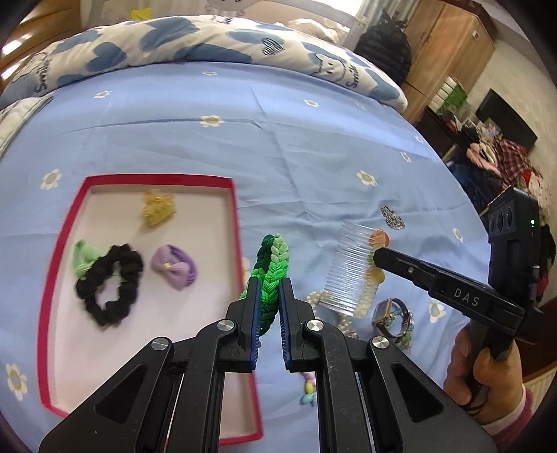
Q: Is it the bedsheet at [313, 146] or the watch at [391, 315] that's closer to the camera? Return JSON.
A: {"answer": "watch"}
Q: Which of the two, the black scrunchie at [109, 283] or the yellow clip at [158, 207], is further from the camera? Return JSON.
A: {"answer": "yellow clip"}
Q: the camera and the green braid at [272, 268] less than 30 centimetres apart? Return JSON.
A: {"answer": true}
Q: how much farther is the red tray at [233, 222] compared to the purple bow at [173, 267]
Give it in cm. Return JSON.
A: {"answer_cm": 5.1}
Q: Checking: how far is the spot at [391, 211] from my camera right now in cm? Return JSON.
A: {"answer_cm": 37.2}
Q: How far into the scene is the spot at [396, 276], counting from the camera in cm? Return JSON.
A: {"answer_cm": 27.9}
